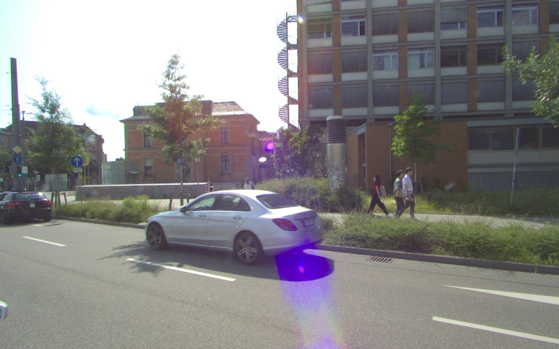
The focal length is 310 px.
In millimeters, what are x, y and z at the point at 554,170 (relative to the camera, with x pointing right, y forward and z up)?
(17130, 19140, 242)

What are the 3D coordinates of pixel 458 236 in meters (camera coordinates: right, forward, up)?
(3.80, 6.49, -1.26)

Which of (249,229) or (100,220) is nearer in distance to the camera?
(249,229)

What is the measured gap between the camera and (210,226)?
653cm

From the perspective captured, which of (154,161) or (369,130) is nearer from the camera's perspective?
(369,130)

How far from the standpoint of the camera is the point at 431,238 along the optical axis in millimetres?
7178

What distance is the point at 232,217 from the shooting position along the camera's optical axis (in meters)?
6.28

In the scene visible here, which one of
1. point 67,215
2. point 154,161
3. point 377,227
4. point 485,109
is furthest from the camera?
point 154,161

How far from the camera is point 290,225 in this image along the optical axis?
565 centimetres

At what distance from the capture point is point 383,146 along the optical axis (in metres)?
20.8

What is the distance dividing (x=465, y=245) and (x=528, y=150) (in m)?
18.1

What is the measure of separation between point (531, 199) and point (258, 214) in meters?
12.0

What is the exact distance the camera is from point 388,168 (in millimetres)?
20723

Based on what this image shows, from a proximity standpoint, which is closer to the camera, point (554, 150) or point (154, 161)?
point (554, 150)

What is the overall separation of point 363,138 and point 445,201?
1043 centimetres

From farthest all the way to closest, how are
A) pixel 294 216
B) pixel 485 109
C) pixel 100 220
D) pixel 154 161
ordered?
pixel 154 161 → pixel 485 109 → pixel 100 220 → pixel 294 216

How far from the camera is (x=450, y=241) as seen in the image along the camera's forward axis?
648 cm

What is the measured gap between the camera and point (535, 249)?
18.7 feet

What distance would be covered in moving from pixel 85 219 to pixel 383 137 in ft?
58.4

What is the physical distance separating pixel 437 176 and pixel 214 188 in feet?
74.5

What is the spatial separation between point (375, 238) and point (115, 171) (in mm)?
39357

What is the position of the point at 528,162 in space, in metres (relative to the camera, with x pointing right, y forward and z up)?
(15.82, 19.55, 0.76)

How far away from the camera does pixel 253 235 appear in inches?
235
